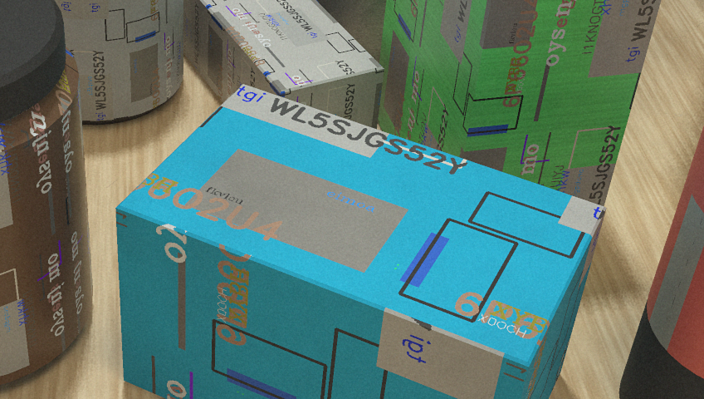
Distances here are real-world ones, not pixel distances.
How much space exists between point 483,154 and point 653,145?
12.9 cm

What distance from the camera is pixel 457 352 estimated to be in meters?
0.325

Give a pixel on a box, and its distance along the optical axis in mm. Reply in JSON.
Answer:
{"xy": [343, 266], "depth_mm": 339}

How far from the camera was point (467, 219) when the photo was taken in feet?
1.182

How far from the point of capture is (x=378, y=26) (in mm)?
544

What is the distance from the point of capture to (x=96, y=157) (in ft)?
1.604

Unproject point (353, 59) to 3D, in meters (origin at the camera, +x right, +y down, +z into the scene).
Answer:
(0.001, -0.056, 0.491)

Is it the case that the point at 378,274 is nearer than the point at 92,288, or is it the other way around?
the point at 378,274

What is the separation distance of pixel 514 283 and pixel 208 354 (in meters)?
0.097

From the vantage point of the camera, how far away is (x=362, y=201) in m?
0.362

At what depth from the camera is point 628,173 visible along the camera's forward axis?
1.678 ft

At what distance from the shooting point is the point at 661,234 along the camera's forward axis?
481 mm

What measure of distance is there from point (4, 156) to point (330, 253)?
9.4cm

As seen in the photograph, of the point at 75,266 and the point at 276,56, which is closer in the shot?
the point at 75,266

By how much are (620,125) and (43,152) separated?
209mm

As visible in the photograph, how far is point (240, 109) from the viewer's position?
0.394 m

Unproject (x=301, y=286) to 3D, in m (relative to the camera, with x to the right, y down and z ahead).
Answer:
(-0.014, 0.024, 0.336)

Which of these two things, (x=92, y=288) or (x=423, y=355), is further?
(x=92, y=288)
